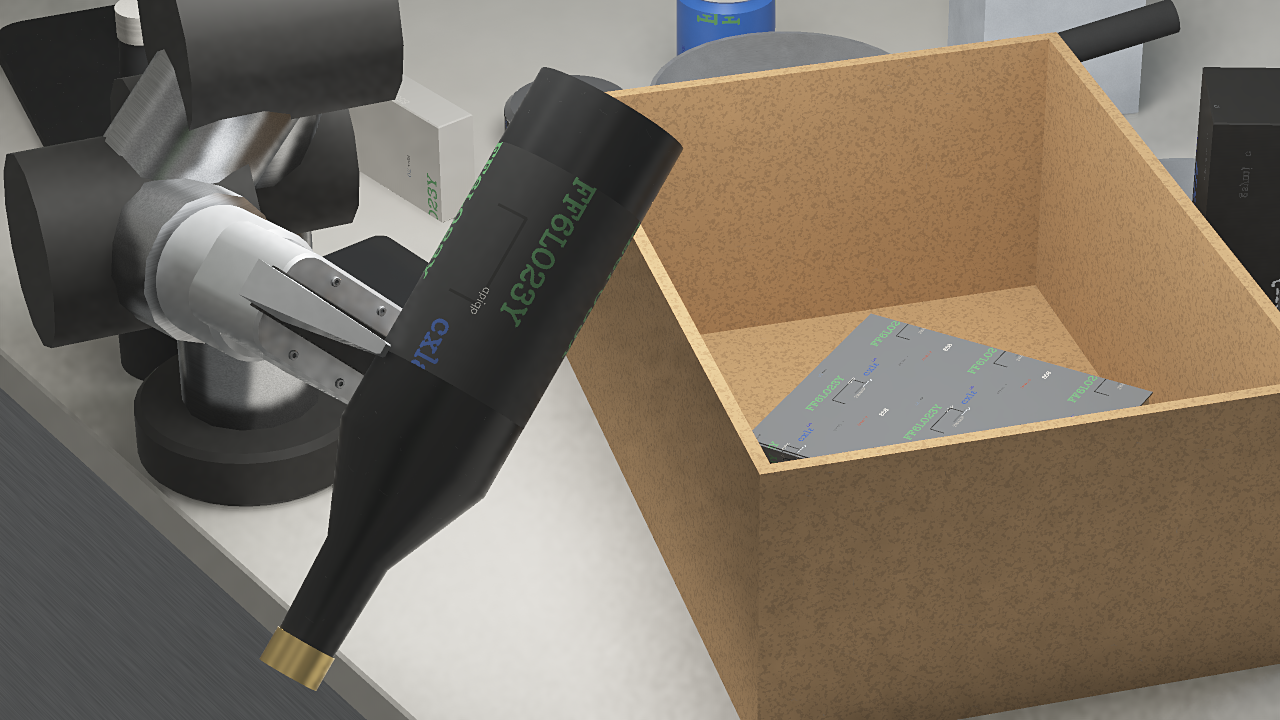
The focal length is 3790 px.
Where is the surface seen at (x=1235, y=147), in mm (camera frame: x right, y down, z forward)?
(329, -117, 2089)

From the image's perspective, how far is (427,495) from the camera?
1714mm

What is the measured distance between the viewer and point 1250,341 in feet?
6.47

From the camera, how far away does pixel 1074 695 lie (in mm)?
1948

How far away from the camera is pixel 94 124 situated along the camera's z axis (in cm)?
246.5

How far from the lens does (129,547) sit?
3424mm

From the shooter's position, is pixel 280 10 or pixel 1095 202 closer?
pixel 280 10

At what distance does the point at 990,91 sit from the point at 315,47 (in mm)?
495

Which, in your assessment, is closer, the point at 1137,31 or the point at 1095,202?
the point at 1095,202

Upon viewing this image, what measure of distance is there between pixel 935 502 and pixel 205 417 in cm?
46.4

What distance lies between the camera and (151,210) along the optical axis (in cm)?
187.5

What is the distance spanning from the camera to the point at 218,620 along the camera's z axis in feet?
10.92

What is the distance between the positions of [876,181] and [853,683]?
0.42m

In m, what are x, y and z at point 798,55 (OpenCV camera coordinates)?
(0.100, -0.192, 2.388)

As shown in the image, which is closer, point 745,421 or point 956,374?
point 745,421

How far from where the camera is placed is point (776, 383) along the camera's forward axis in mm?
2204

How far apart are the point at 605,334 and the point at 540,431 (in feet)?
0.27
